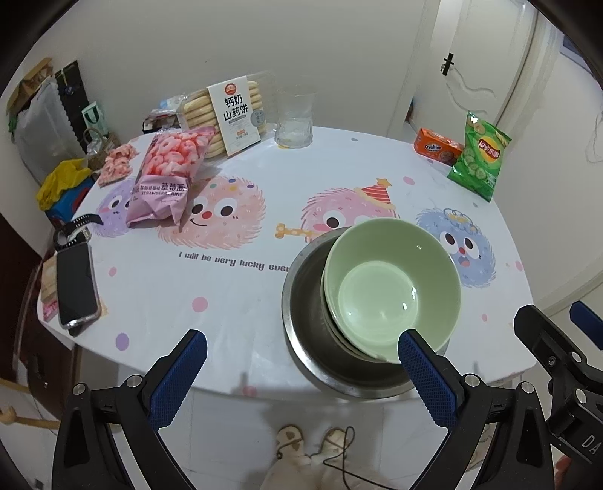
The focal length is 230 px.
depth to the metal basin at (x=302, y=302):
9.0 inches
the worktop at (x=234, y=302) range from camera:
10.5 inches
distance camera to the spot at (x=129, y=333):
9.1 inches
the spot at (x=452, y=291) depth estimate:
6.6 inches
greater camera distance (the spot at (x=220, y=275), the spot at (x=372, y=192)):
The spot at (x=372, y=192)
